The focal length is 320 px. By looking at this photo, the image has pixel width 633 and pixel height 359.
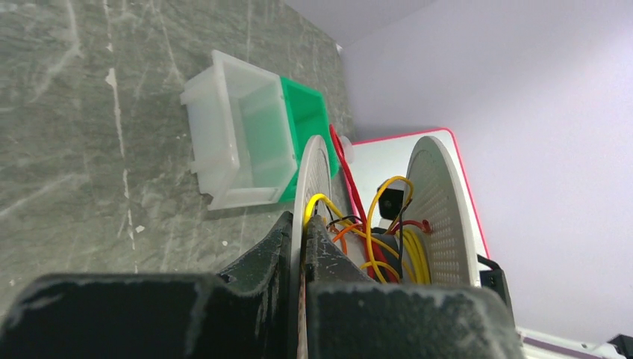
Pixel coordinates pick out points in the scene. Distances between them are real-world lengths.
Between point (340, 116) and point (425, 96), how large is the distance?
0.226 metres

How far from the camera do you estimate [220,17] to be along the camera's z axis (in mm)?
513

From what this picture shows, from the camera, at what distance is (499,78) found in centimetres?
73.4

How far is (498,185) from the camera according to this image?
739 millimetres

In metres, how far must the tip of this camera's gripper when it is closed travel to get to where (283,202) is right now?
0.392

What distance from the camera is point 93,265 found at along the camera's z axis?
0.957ft

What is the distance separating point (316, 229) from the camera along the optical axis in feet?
0.390

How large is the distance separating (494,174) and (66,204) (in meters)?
0.785

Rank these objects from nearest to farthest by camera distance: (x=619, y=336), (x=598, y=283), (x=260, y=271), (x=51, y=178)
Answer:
(x=260, y=271)
(x=51, y=178)
(x=619, y=336)
(x=598, y=283)

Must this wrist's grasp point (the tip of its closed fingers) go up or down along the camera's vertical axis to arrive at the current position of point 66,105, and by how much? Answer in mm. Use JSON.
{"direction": "up", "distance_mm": 89}

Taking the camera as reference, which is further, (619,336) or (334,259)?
(619,336)

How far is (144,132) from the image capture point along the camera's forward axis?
0.362 meters

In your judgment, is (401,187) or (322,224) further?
(401,187)

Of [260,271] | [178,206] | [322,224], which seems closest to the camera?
[260,271]

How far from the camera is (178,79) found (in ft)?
1.368

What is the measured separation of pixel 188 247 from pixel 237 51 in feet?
1.084

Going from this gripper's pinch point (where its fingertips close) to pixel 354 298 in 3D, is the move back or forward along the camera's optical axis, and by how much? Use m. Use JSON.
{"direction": "back", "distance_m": 0.116}

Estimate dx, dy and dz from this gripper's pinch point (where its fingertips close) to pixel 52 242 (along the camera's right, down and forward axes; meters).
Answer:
(-0.217, 0.034, 0.121)

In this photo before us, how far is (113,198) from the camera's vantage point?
0.319 m

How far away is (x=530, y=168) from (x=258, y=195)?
2.019 ft

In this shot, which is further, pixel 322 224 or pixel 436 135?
pixel 436 135

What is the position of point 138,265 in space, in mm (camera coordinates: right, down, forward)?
(-180, 85, 326)

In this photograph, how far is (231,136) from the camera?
0.363m

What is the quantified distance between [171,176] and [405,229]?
0.978 feet

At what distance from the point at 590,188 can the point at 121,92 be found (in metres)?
0.840

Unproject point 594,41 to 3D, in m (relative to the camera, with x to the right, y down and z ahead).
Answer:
(0.563, -0.282, 0.644)

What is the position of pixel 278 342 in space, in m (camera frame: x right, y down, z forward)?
(-0.008, 0.036, 0.073)
